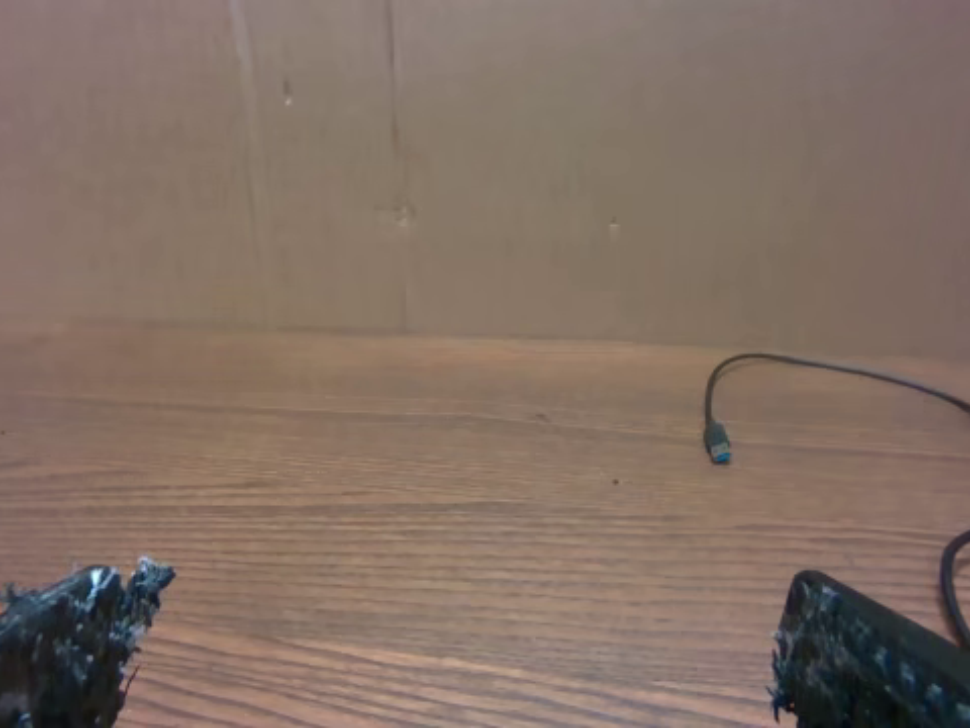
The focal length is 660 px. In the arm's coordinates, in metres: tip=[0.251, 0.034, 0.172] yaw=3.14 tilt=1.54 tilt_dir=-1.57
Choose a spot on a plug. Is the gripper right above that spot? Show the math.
Plug: pixel (716, 433)
Going straight down, the gripper lands: below the image
Gap right in the image ≈ 0.171 m
Gap up in the image ≈ 0.326 m
Image right, in the arm's axes = (cos(yaw), sin(yaw)) = (cos(3.14), sin(3.14)) = (-1.000, 0.002)
Image up, in the arm's axes = (-sin(yaw), cos(yaw)) = (-0.002, -1.000)
Move = gap right × image right + gap up × image up = 0.171 × (-1.000, 0.002) + 0.326 × (-0.002, -1.000) = (-0.172, -0.326) m
Target = tip + move = (0.251, 0.034) + (-0.172, -0.326) = (0.079, -0.292) m
Length of the move = √((-0.172)² + (-0.326)²) = 0.369 m
Lined up (within 0.02 m)? 0.369 ≥ 0.02, so no
